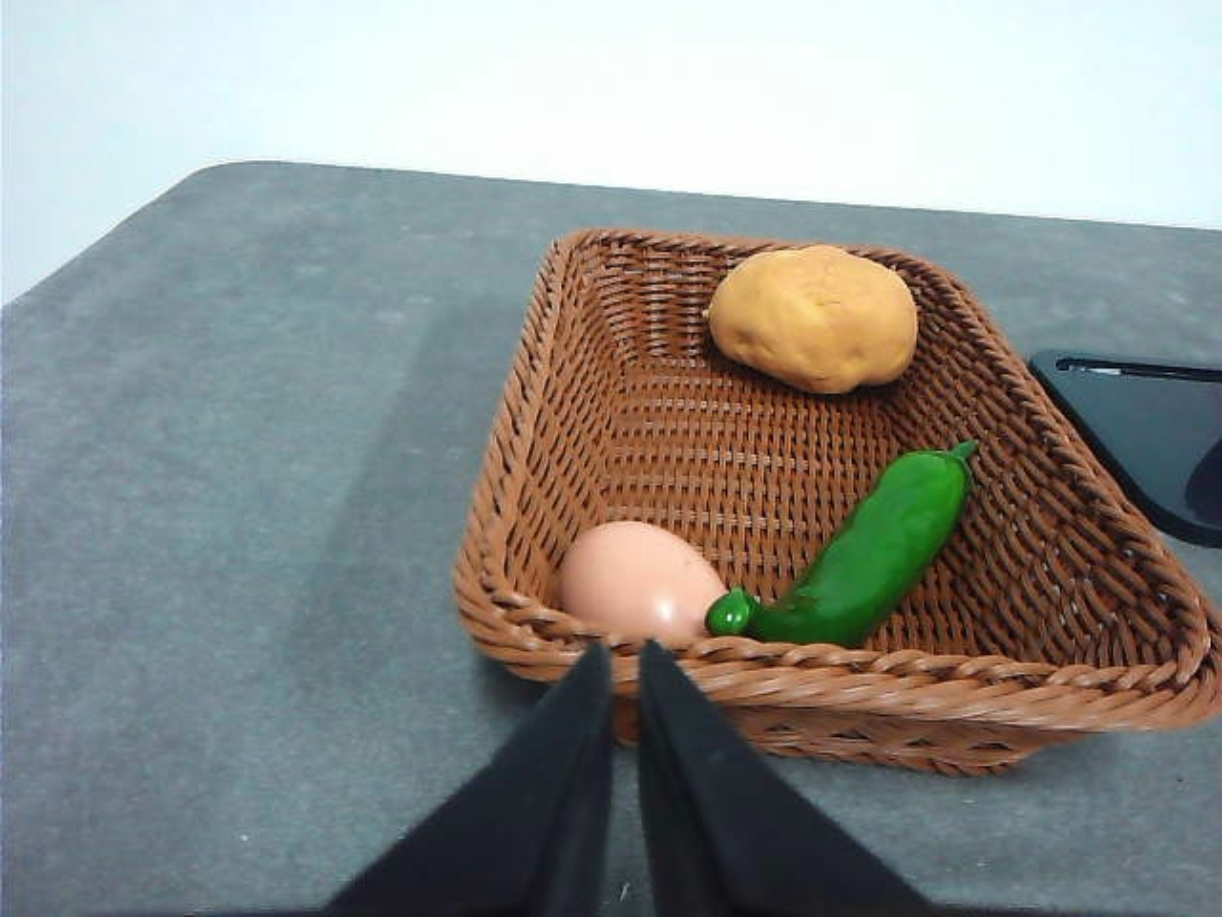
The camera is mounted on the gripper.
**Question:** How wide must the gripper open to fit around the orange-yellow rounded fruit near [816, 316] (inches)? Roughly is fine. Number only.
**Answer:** 4

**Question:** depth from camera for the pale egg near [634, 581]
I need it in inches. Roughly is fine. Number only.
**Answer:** 9

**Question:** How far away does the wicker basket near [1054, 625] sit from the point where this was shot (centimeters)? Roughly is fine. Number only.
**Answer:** 26

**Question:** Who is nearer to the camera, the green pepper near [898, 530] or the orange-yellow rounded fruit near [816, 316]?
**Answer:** green pepper

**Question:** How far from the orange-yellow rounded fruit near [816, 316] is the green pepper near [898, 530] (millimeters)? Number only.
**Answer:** 123

